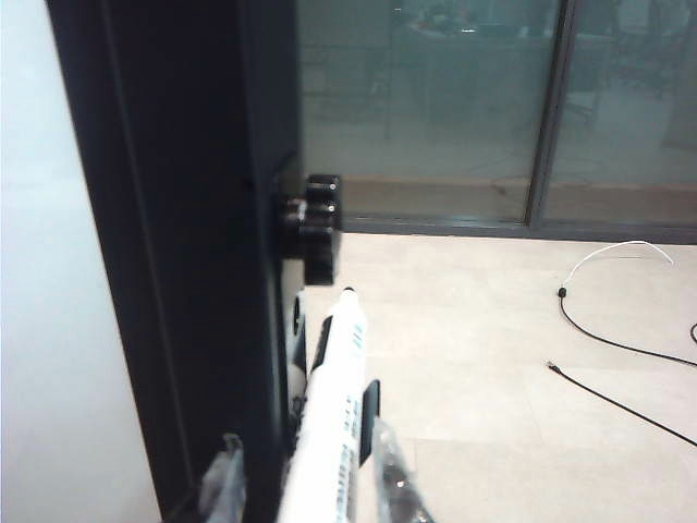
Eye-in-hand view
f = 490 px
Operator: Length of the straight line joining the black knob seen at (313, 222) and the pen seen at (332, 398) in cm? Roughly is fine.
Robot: 5 cm
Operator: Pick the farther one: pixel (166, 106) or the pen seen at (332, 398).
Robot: the pen seen at (332, 398)
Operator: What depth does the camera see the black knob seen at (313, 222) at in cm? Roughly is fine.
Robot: 9 cm
